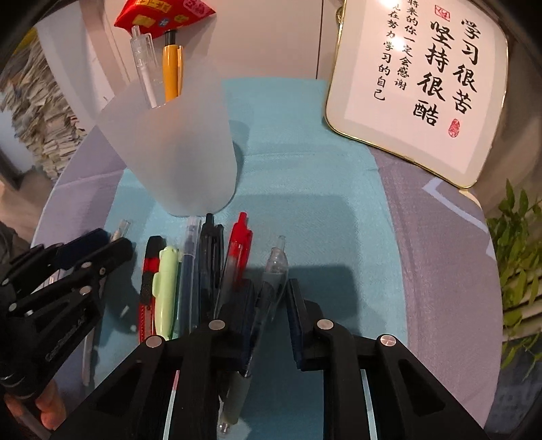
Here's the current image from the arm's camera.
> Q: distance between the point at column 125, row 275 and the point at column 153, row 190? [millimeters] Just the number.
72
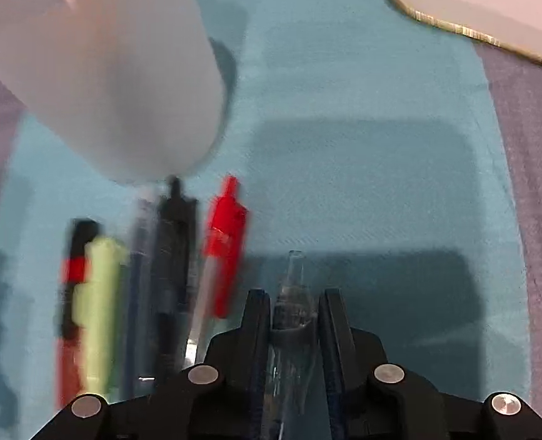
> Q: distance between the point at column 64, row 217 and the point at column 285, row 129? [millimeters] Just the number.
110
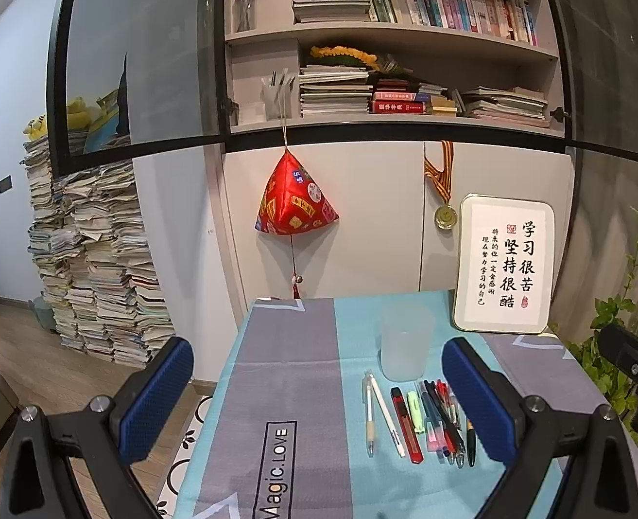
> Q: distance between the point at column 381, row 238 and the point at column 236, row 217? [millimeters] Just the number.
393
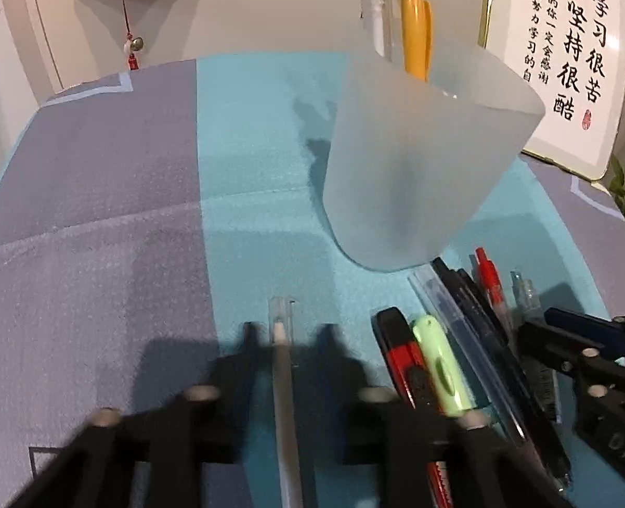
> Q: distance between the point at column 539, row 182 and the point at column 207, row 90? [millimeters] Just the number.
282
